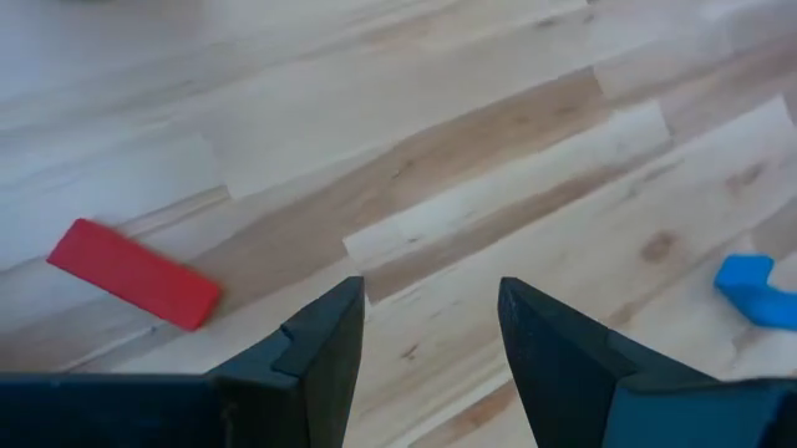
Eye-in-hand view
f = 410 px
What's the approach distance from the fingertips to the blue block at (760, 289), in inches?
7.0 inches
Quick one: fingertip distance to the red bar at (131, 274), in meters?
0.169 meters
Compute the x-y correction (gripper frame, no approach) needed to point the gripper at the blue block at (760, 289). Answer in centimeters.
26.6 centimeters right, then 9.4 centimeters down
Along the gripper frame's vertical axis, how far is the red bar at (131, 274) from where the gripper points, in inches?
1.3 inches down
